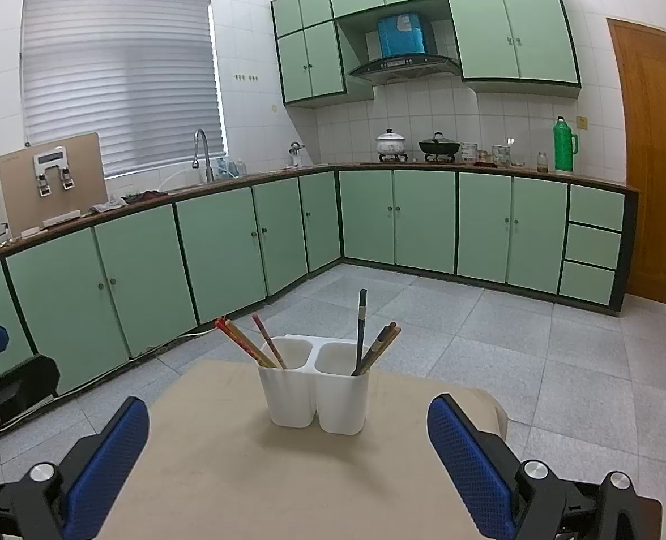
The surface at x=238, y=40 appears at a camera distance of 2.25m.
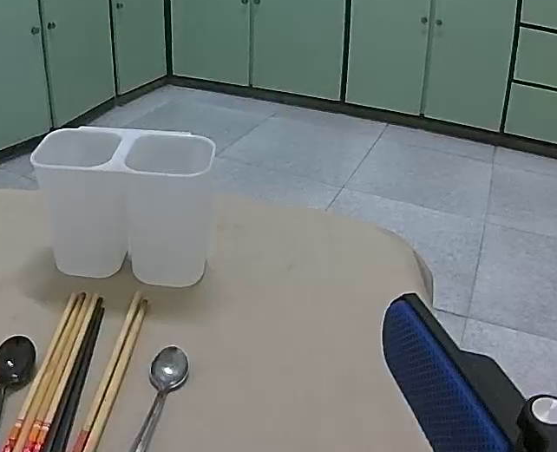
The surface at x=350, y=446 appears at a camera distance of 0.33m.
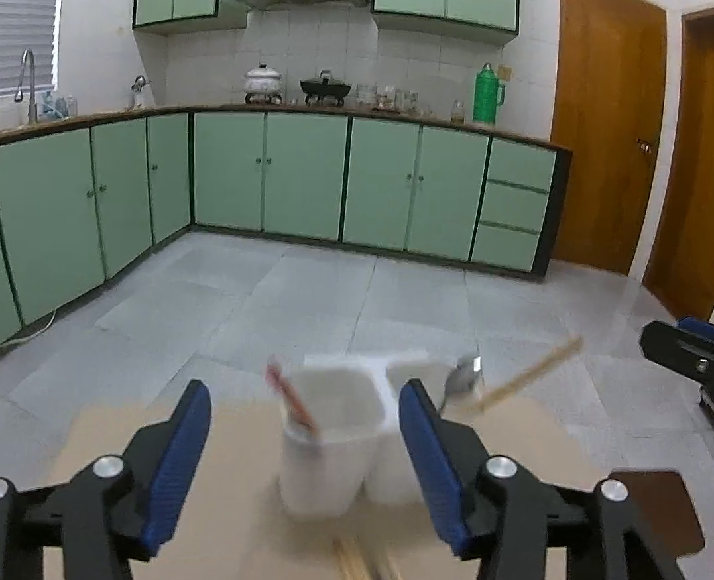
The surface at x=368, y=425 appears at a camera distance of 0.27m.
